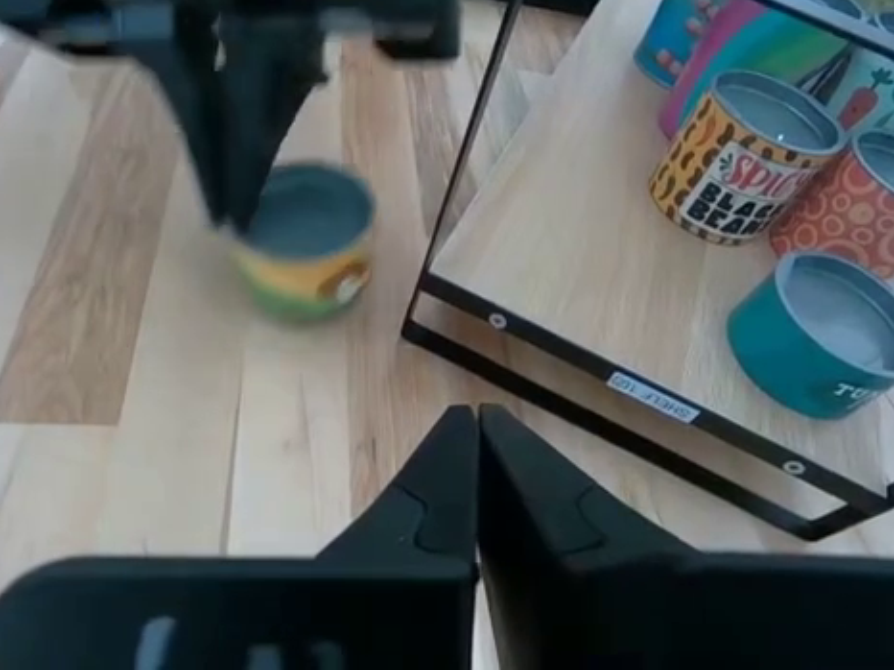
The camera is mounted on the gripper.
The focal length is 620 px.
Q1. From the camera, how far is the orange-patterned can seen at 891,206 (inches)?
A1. It's 10.7 inches away.

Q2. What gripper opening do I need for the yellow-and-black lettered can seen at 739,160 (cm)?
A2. Somewhere near 6.1 centimetres.

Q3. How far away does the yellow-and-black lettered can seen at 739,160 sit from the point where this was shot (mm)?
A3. The camera is 285 millimetres from the yellow-and-black lettered can seen at 739,160.

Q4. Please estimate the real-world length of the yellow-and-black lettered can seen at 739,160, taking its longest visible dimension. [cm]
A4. I'd guess 8.6 centimetres.

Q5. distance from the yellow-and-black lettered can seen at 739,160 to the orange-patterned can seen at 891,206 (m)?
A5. Roughly 0.067 metres.

